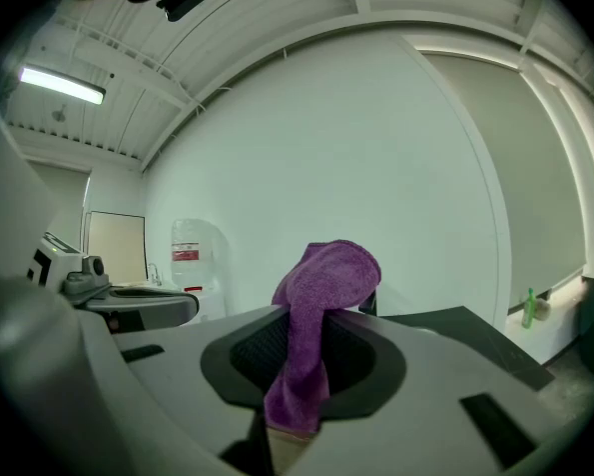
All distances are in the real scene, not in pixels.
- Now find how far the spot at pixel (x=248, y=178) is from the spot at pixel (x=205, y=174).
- 51.4 cm
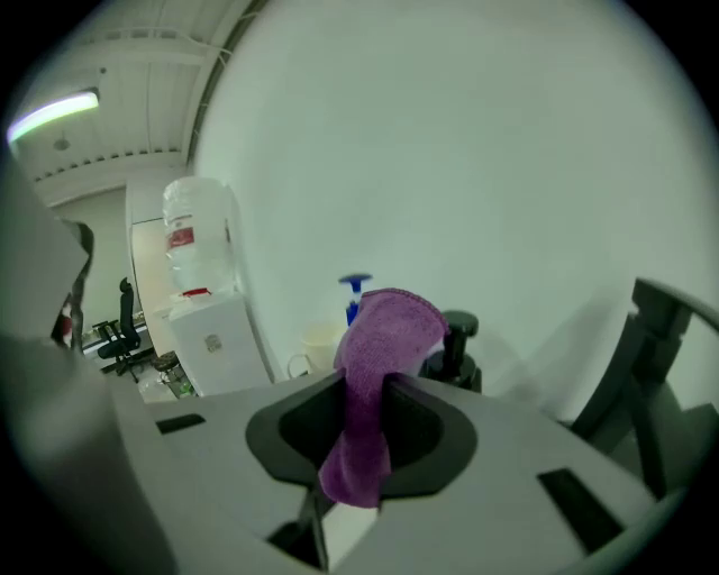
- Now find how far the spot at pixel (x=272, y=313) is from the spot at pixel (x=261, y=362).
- 34.8 cm
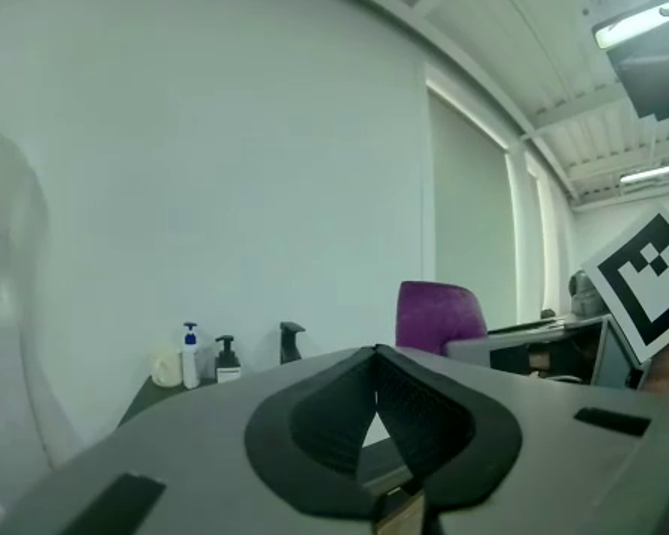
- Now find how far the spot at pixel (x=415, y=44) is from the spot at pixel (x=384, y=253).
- 150.8 cm
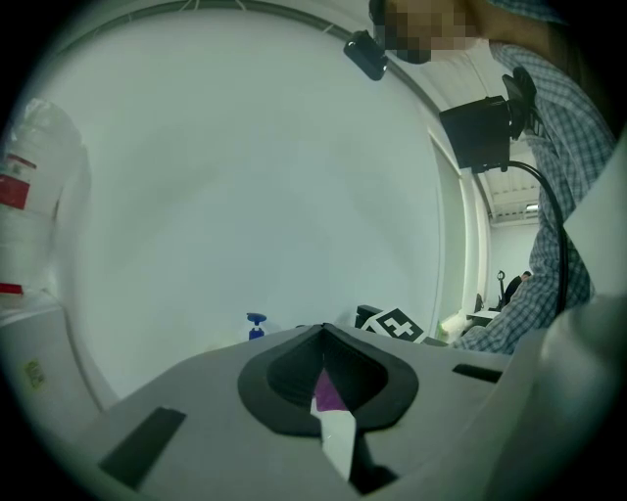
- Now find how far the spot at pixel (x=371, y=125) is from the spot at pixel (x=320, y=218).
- 54.8 cm
